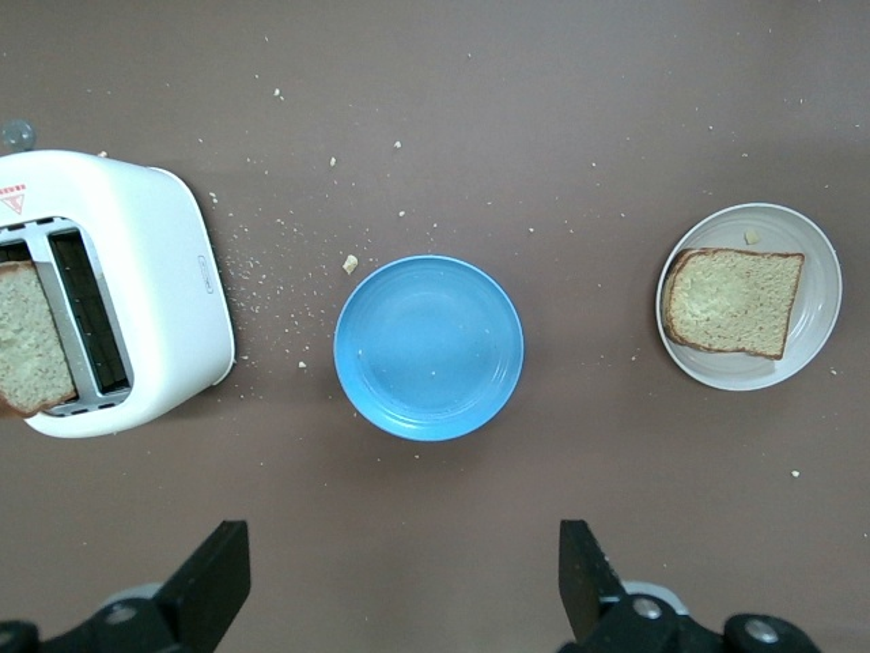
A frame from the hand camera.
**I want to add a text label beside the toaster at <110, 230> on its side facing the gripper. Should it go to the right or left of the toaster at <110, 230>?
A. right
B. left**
A

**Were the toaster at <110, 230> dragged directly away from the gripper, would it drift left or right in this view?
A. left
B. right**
A

